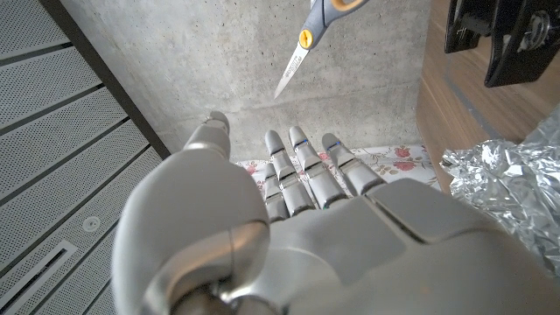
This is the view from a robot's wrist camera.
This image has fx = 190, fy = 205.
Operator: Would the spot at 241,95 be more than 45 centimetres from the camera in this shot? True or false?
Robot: true
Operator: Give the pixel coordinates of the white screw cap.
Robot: I don't see a white screw cap.
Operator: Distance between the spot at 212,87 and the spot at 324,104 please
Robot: Straight-line distance, the spot at 212,87 to the spot at 324,104: 57.4 centimetres.
